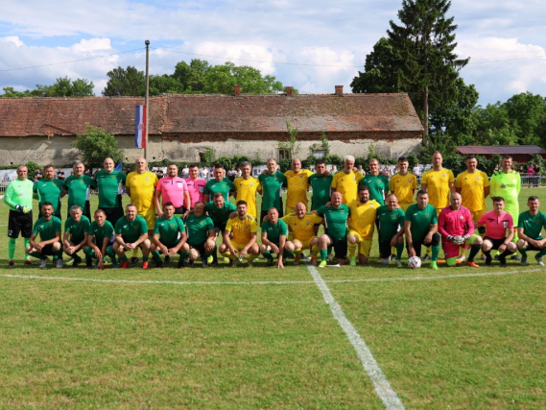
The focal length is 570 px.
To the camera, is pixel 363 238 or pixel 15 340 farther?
pixel 363 238

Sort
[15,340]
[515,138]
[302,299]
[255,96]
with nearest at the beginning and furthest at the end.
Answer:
[15,340] < [302,299] < [255,96] < [515,138]

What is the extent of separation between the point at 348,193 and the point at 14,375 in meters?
6.43

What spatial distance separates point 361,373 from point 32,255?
693 cm

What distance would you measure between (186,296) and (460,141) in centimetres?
5133

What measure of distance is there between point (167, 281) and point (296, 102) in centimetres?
3536

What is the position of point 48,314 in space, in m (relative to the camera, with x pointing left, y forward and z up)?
(2.44, 6.25, -1.19)

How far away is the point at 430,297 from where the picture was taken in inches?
270

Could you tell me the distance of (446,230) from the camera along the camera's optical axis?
30.0 feet

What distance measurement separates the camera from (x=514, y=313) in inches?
237

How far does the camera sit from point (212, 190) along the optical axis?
9.89m

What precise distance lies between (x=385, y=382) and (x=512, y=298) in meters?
3.24

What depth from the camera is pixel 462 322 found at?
574 cm

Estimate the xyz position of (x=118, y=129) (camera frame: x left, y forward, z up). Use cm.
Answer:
(1070, 3973, 525)

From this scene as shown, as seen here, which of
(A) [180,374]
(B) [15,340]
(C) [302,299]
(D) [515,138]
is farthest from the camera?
(D) [515,138]

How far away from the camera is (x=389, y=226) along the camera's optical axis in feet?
30.5

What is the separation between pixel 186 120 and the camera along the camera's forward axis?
4068 centimetres

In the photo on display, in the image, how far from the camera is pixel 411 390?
4042 millimetres

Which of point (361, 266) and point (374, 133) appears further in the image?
point (374, 133)

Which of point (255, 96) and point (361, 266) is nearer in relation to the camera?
point (361, 266)

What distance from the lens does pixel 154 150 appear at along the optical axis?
40.1 m

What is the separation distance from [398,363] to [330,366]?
1.80 ft

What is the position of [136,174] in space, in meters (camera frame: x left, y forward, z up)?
(2.30, 9.68, 0.52)
